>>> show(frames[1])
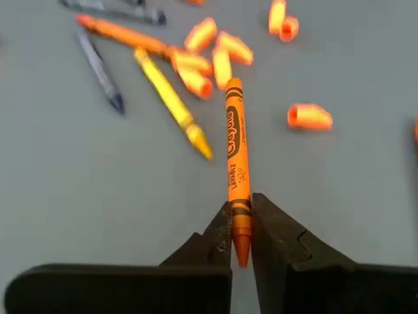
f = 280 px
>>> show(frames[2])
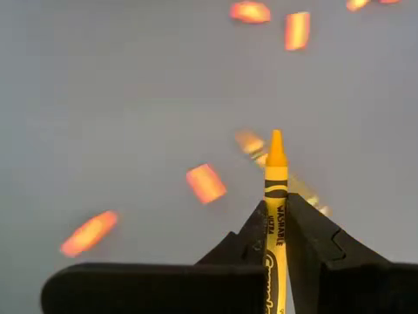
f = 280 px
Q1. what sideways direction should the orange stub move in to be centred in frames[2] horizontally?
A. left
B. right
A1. B. right

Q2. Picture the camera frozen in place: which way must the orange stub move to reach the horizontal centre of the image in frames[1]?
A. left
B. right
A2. A. left

